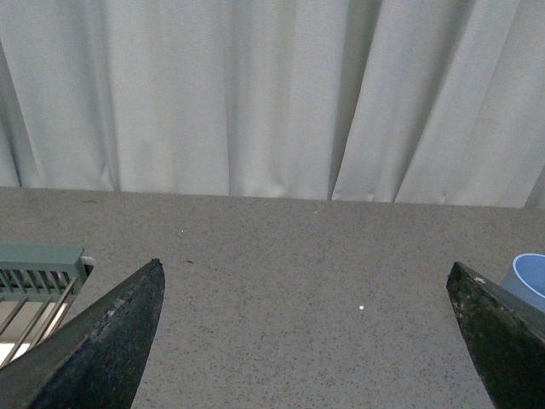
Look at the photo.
**Question:** lateral/vertical alignment correction for the blue cup
Answer in a sentence.
**Answer:** Translate 253 mm to the right and 181 mm down.

**Question:** Does the TCP fall short of the blue cup after 79 mm along its heading?
**Answer:** Yes

